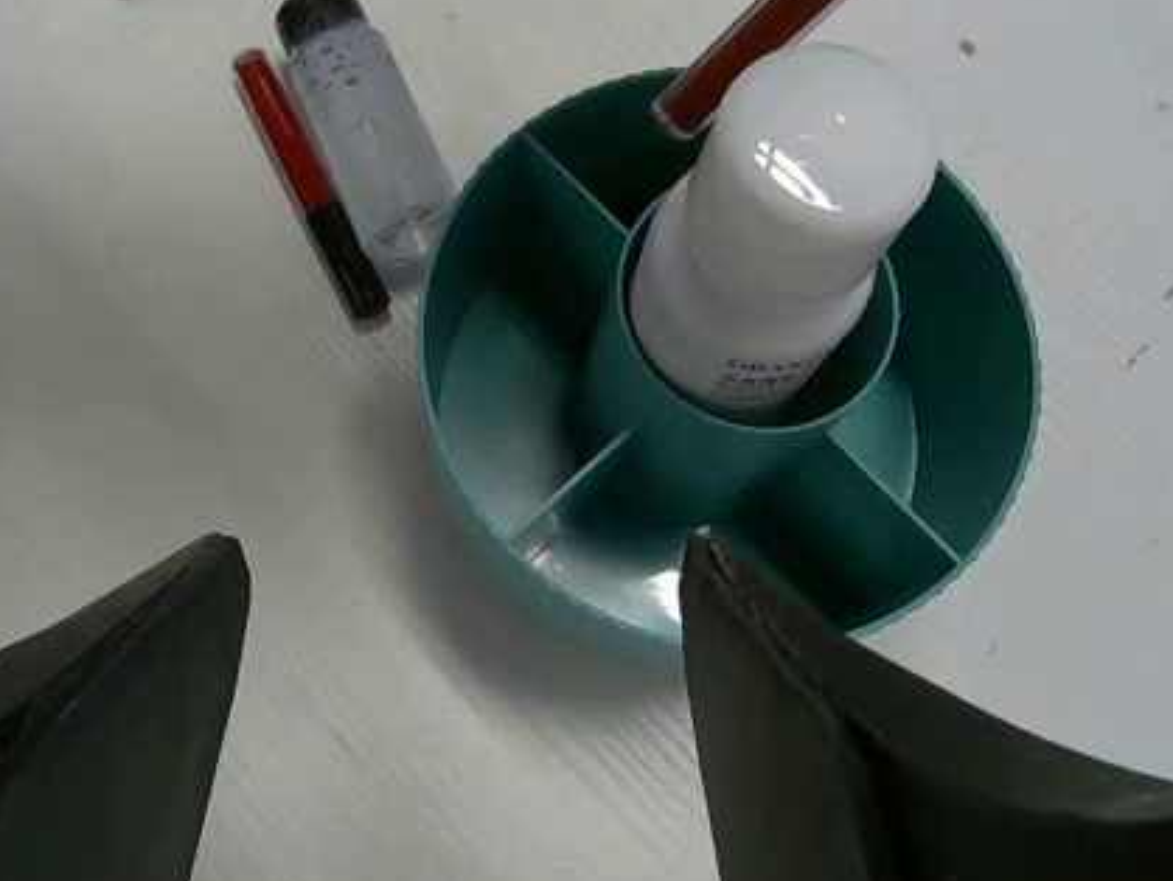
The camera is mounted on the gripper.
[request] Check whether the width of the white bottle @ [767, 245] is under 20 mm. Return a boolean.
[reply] False
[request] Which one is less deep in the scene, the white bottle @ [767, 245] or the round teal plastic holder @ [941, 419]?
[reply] The white bottle
